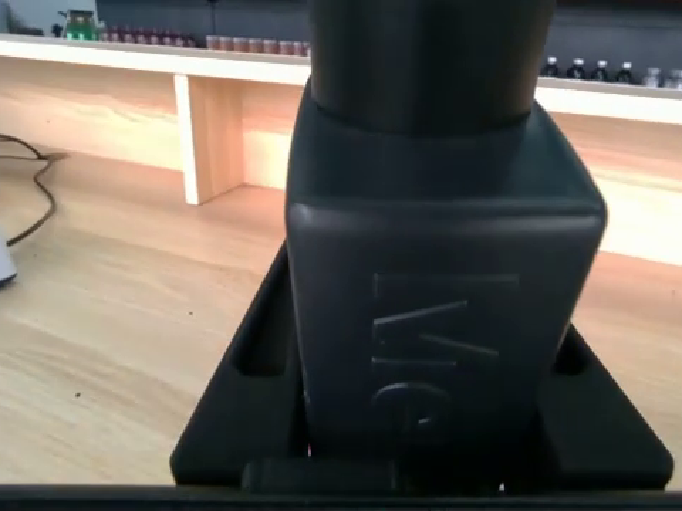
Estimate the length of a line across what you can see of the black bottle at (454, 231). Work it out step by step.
True size ≈ 3.7 cm
Edges: (287, 231), (603, 231)
Size in the image = 603 − 287 = 316 px
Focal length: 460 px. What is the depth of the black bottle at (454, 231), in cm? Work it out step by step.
Depth = focal length × true size ÷ size in the image = 460 × 3.7 ÷ 316 = 5.4 cm
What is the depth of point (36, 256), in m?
0.448
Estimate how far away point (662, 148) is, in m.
0.460
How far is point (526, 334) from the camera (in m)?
0.062
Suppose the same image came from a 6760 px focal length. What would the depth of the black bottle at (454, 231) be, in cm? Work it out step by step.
Depth = focal length × true size ÷ size in the image = 6760 × 3.7 ÷ 316 = 79.2 cm
